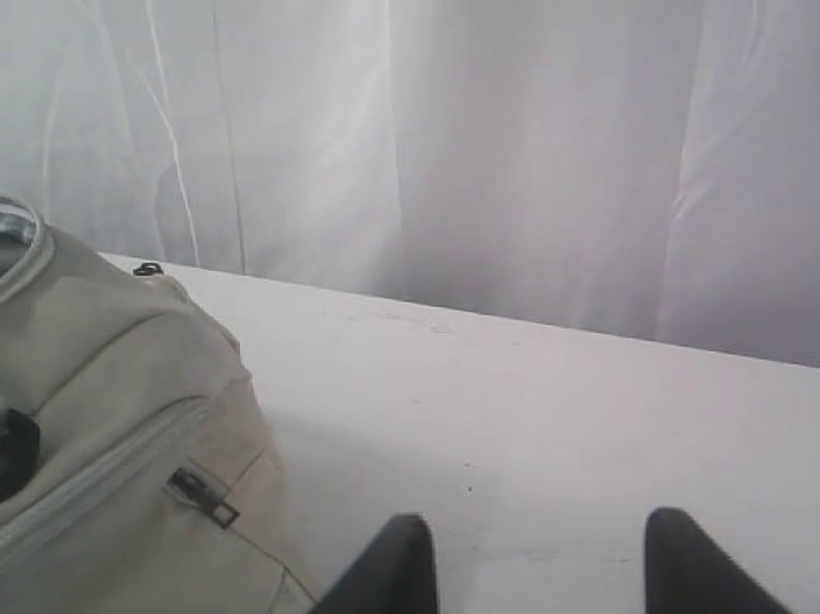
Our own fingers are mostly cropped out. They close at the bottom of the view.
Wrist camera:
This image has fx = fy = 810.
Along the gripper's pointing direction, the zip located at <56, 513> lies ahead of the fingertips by 4.9 inches.
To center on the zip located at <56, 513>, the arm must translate left.
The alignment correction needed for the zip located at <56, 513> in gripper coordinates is 5.8 inches left and 2.4 inches down.
